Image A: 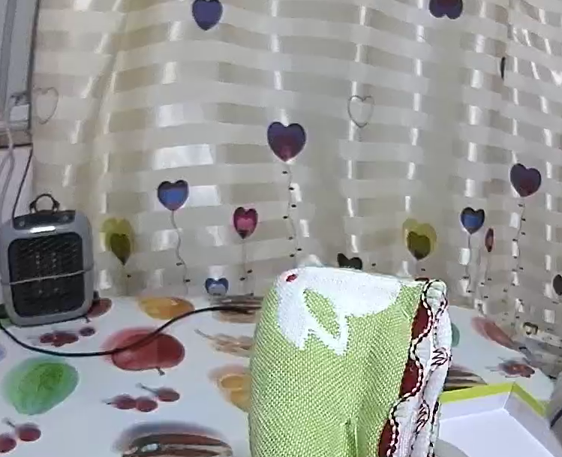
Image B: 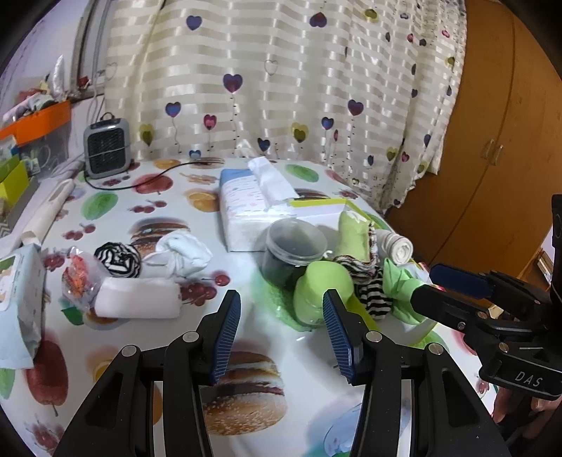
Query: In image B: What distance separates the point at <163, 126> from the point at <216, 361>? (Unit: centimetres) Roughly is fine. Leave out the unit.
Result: 64
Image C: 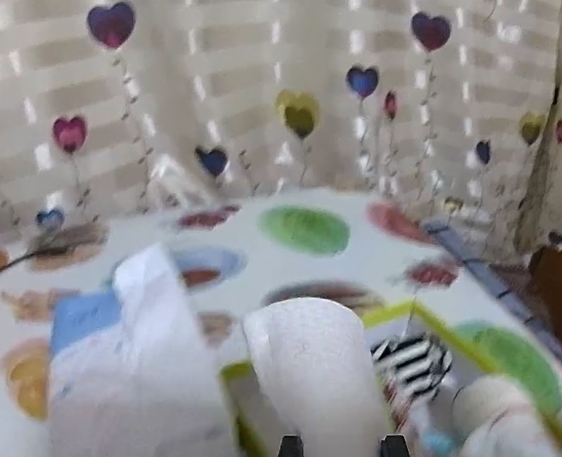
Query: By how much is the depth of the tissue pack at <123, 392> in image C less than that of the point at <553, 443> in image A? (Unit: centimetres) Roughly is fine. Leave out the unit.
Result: 17
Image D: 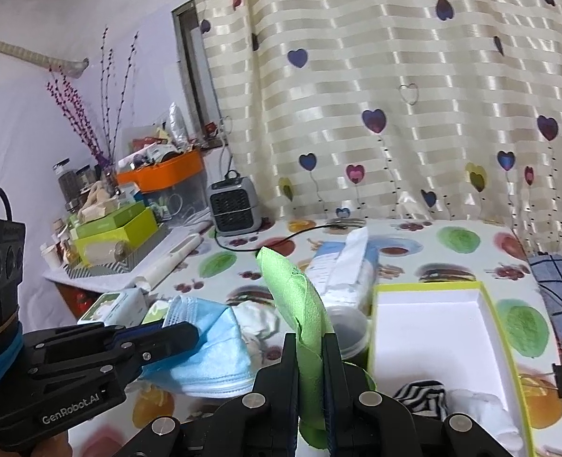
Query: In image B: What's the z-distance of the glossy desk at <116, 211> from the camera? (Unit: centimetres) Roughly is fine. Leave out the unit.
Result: 30
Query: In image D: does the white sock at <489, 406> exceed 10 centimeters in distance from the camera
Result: Yes
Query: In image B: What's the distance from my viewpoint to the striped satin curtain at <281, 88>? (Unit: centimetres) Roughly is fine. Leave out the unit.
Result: 56
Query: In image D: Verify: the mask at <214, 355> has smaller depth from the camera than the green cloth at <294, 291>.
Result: No
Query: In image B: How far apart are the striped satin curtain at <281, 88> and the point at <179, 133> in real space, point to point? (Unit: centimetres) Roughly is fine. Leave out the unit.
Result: 34
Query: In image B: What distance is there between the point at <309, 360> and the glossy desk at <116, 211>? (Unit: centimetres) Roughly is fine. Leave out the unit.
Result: 37
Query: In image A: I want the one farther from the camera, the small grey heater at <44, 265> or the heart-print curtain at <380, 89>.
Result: heart-print curtain
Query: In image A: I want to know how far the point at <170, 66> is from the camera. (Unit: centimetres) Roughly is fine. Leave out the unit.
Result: 63
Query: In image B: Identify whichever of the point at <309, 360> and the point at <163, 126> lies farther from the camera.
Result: point at <163, 126>
